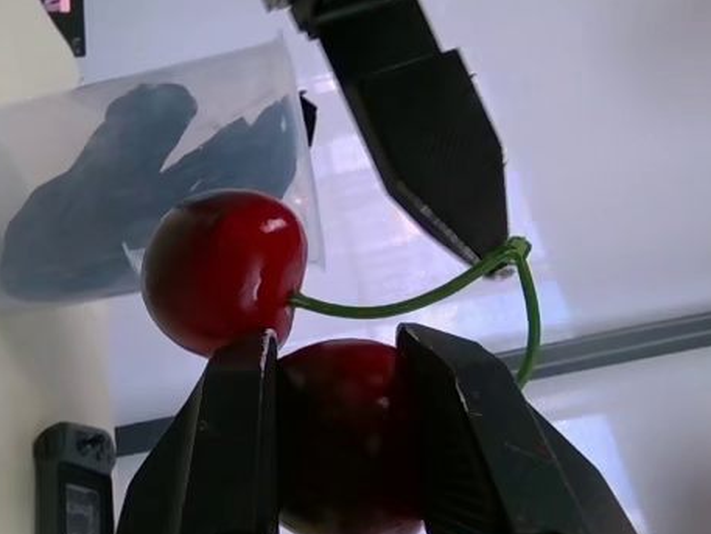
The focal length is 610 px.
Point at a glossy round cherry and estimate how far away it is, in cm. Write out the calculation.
Pixel: (226, 256)
Edge pixels: (143, 285), (307, 257)
Size in the image = sqrt((307 - 143)**2 + (285 - 257)**2) = 166 px
Physical size ~ 3.0 cm
Distance from the camera = focal length * physical size / size in the image = 610 * 3.0 / 166 = 11.0 cm
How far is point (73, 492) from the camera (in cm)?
47.5
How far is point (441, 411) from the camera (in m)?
0.078
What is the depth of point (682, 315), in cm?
78.7
